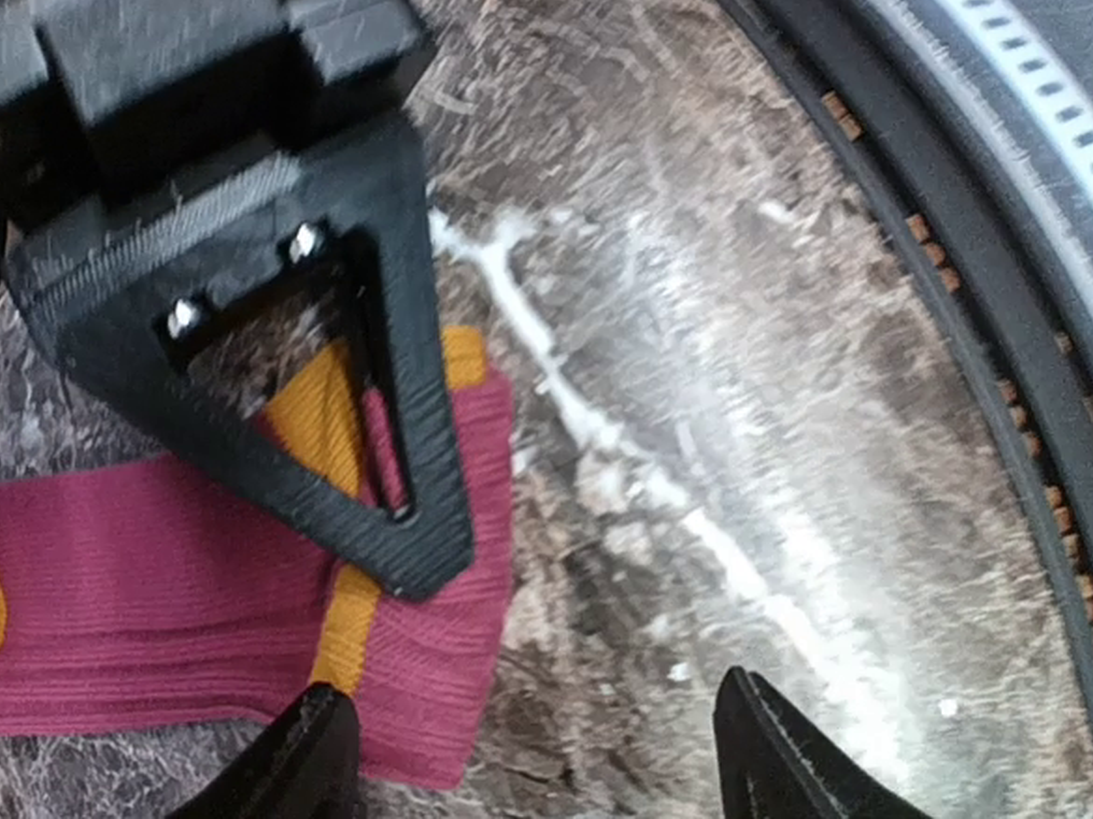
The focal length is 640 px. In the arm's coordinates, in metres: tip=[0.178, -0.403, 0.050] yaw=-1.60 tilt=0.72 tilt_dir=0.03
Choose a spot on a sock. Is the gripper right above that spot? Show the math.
Sock: pixel (129, 595)
Where the gripper would land: (547, 676)
Gap right in the picture ≈ -0.102 m
Gap up in the picture ≈ 0.013 m
Picture right, in the arm's axes = (cos(yaw), sin(yaw)) = (cos(-1.60), sin(-1.60)) = (-0.029, -1.000)
Picture up, in the arm's axes = (-sin(yaw), cos(yaw)) = (1.000, -0.029)
Move = gap right · picture right + gap up · picture up = -0.102 · (-0.029, -1.000) + 0.013 · (1.000, -0.029) = (0.016, 0.102) m
Goal = tip + move = (0.178, -0.403) + (0.016, 0.102) = (0.194, -0.301) m
Distance to move = √(0.016² + 0.102²) = 0.103 m
Lined up (within 0.02 m)? 0.103 ≥ 0.02, so no
